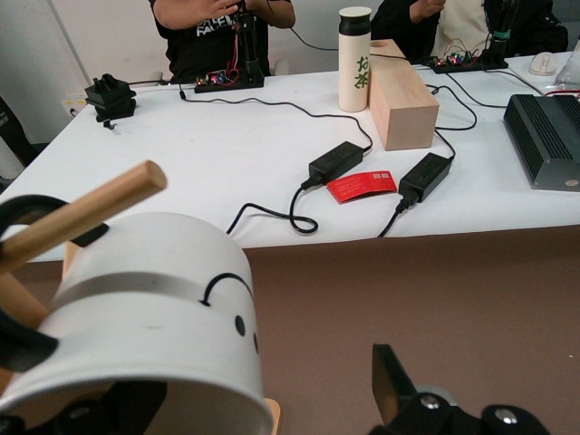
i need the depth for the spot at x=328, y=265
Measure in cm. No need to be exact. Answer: 49 cm
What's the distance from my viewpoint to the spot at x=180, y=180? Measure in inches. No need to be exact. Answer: 27 in
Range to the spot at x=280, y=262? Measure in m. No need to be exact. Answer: 0.50 m
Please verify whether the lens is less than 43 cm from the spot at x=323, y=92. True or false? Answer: false
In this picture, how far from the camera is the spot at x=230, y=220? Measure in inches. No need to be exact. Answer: 23 in
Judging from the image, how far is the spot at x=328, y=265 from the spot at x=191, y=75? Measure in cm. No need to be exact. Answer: 104 cm
